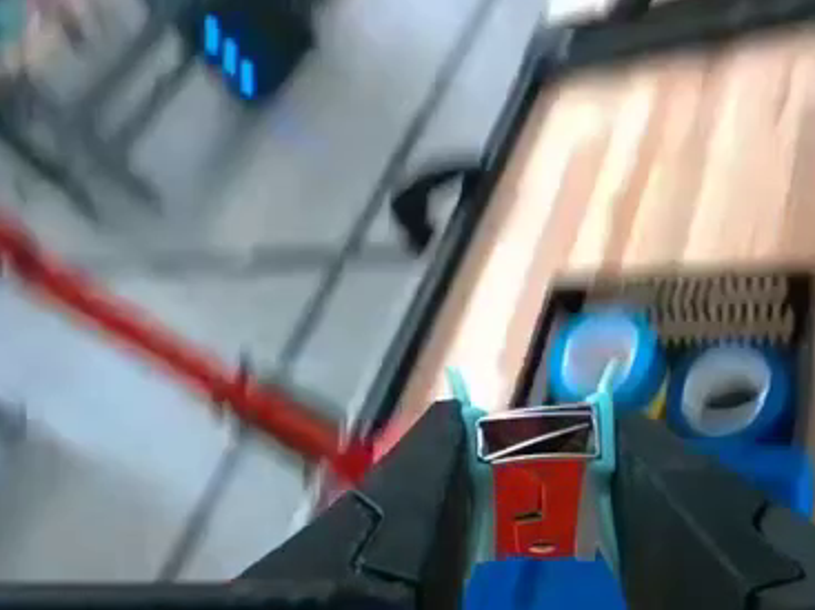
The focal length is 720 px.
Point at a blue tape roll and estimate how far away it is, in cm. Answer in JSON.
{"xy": [600, 336], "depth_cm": 42.0}
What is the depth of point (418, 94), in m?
2.881
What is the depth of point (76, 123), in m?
3.208
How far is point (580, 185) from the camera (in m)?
0.600
